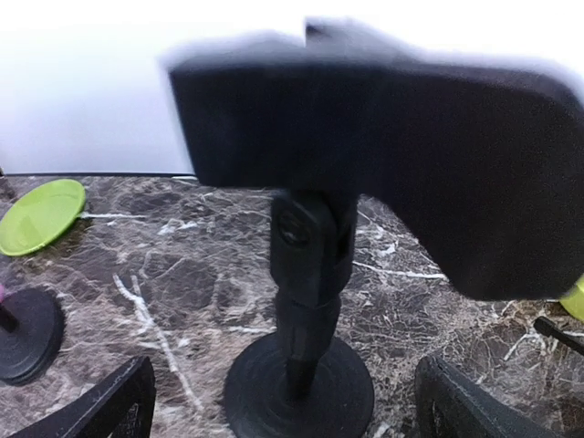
Query: From the camera, how far is the surface at (x=247, y=101)?
A: 10.3 cm
B: 4.8 cm
Result: B
Query: camera to the surface at (x=102, y=126) distance pls
A: 19.4 cm
B: 40.3 cm
Result: B
Query: How far does the surface at (x=374, y=241) sit from the surface at (x=102, y=126)?
A: 24.1 cm
B: 41.1 cm
Result: B
Query: Give the 3D distance separating the surface at (x=214, y=291) and the surface at (x=247, y=101).
A: 25.0 cm
B: 15.7 cm
Result: A
Query: Along the viewing direction, how far away is the surface at (x=214, y=291)?
A: 27.6 cm
B: 16.4 cm
C: 78.4 cm
D: 46.5 cm
Result: A
Query: Now find how far the surface at (x=341, y=219) is from the surface at (x=46, y=22).
A: 22.6 cm
B: 49.4 cm
C: 10.4 cm
D: 4.7 cm
Result: B
Query: how about the surface at (x=374, y=241), is it farther than 70 cm from the camera
A: No
B: Yes
Result: A
